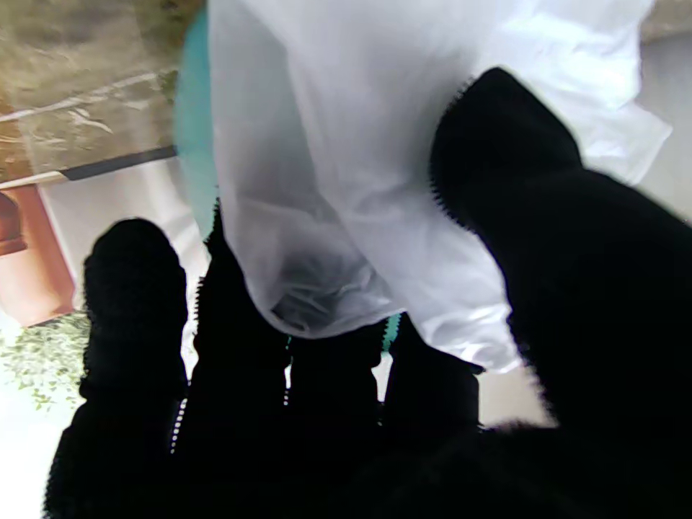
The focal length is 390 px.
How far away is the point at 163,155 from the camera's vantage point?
453 millimetres

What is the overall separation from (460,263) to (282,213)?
0.143ft

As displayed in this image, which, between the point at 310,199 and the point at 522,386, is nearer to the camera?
the point at 310,199

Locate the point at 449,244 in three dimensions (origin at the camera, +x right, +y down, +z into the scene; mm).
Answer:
(24, -3, 94)

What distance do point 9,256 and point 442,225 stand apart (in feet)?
1.70

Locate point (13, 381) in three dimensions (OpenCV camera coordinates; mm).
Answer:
(-395, 146, 435)

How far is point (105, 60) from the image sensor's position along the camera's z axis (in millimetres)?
178

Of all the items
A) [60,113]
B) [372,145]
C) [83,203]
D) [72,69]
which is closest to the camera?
[372,145]

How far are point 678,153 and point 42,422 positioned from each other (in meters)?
1.06

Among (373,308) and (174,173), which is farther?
(174,173)

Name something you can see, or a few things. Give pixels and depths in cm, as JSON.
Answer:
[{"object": "white gloves", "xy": [372, 180], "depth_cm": 9.0}]

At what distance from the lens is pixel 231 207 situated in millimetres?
92

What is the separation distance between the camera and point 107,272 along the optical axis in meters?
0.09

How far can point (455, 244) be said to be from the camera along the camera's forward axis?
9.4 cm

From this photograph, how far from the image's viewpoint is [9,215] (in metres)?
0.41

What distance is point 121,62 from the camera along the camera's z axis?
7.28 inches

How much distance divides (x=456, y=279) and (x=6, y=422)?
583mm

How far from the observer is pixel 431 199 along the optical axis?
0.09 meters
